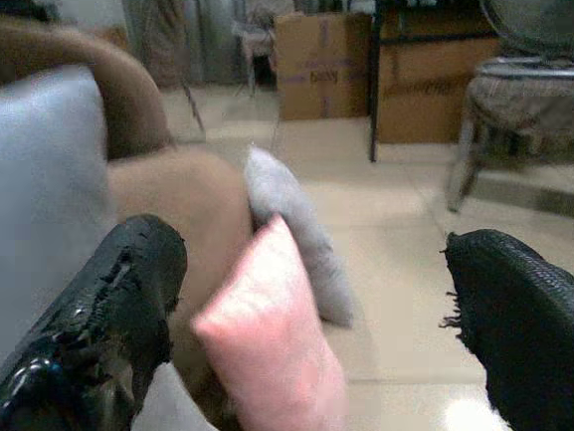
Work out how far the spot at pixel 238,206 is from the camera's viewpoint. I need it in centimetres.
71.5 cm
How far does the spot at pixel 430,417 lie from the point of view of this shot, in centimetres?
73.4 cm
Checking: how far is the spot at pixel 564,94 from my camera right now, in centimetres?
98.4 cm
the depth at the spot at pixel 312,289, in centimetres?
84.7 cm
